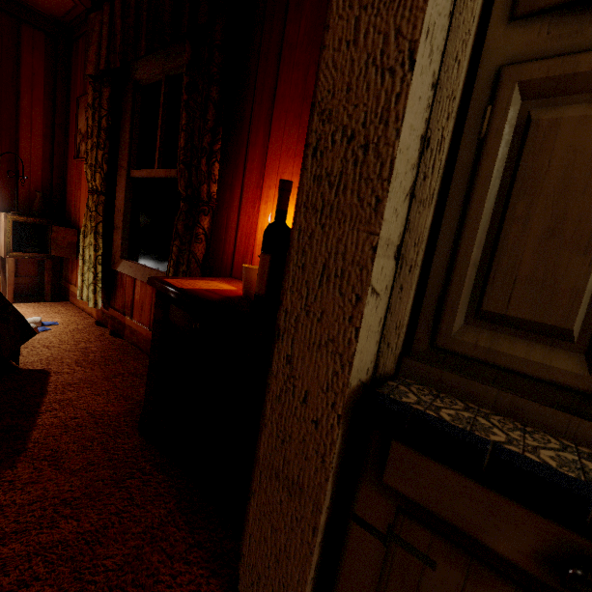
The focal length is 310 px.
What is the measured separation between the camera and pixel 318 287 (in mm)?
701

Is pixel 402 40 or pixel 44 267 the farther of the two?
pixel 44 267

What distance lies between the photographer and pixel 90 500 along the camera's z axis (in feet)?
3.87

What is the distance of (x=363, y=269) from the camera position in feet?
2.08

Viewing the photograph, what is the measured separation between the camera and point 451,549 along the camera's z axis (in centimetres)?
57

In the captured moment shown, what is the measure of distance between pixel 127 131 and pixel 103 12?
2.71ft

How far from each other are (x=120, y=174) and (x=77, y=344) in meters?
1.47

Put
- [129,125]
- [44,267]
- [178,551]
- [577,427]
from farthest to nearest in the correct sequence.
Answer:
[44,267], [129,125], [178,551], [577,427]

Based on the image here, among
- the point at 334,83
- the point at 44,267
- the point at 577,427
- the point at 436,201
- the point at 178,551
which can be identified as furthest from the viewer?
the point at 44,267

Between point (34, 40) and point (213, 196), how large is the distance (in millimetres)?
3290

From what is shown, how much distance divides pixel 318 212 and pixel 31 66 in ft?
14.1

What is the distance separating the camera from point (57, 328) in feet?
8.99

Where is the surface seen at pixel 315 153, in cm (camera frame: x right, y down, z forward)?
(4, -32, 69)

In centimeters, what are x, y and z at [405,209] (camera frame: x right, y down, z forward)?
(24, -19, 68)

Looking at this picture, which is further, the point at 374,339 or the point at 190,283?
the point at 190,283

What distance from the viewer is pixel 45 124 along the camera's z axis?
3.34m

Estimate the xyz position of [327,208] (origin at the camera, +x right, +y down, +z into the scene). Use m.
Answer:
(0.07, -0.19, 0.68)

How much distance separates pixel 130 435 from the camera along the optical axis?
157 cm

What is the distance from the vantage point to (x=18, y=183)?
3.28 metres

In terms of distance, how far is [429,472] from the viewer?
22.4 inches

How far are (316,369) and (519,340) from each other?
0.42 m

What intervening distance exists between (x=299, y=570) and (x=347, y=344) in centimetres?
59

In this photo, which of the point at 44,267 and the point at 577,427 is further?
the point at 44,267
